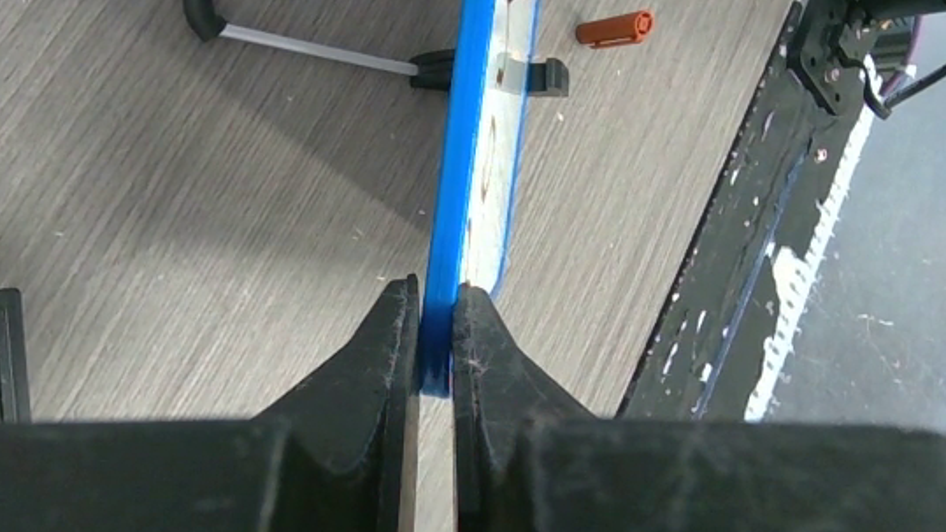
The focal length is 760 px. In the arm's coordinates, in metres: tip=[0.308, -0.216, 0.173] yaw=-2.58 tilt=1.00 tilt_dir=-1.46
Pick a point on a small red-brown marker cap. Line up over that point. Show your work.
Small red-brown marker cap: at (611, 32)
Where the gripper would land: (193, 252)
Offset right in the picture ~ 0.196 m
Offset up in the picture ~ 0.101 m
Picture right, in the arm's axes = (cos(yaw), sin(yaw)) = (cos(-2.58), sin(-2.58)) = (-0.846, -0.533)
Picture up, in the arm's axes = (-sin(yaw), cos(yaw)) = (0.533, -0.846)
Move = offset right * picture right + offset up * picture up = 0.196 * (-0.846, -0.533) + 0.101 * (0.533, -0.846) = (-0.112, -0.190) m
Target = tip + move = (0.308, -0.216) + (-0.112, -0.190) = (0.196, -0.406) m
Length of the move = sqrt((-0.112)**2 + (-0.190)**2) = 0.221 m
Lined up before moving (within 0.02 m)? 0.221 >= 0.02, so no
